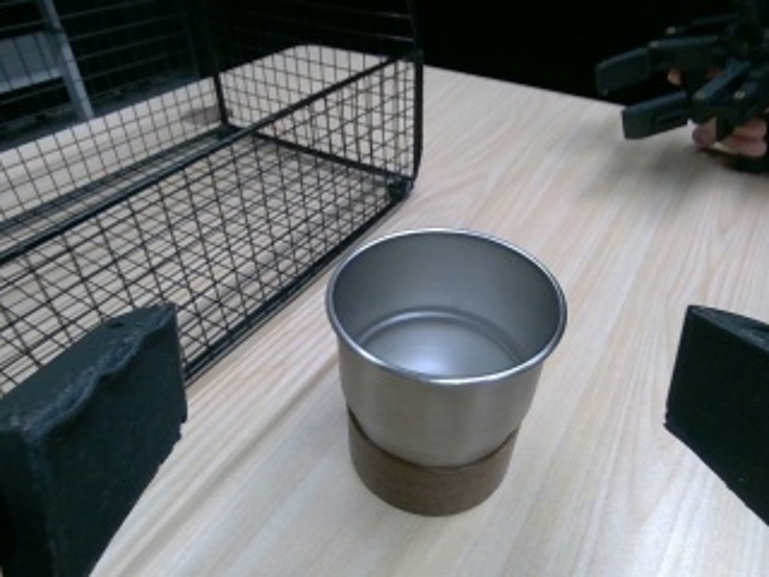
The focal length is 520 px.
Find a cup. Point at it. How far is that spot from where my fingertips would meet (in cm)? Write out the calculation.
Where the fingertips would meet: at (424, 323), depth ≈ 11.4 cm
Cup: at (445, 301), depth ≈ 22.2 cm
Ahead = object depth - fingertip depth = 22.2 - 11.4 = 10.8 cm
Right of the fingertips ≈ 1.8 cm
Down from the fingertips ≈ -0.2 cm
Straight-line distance = sqrt(ahead^2 + right^2 + down^2) = sqrt(10.8^2 + 1.8^2 + (-0.2)^2) = 11.0 cm
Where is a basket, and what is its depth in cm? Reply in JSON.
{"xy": [140, 152], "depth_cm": 44.3}
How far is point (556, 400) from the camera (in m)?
0.25
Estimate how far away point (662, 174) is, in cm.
41.7
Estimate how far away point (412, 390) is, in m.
0.15
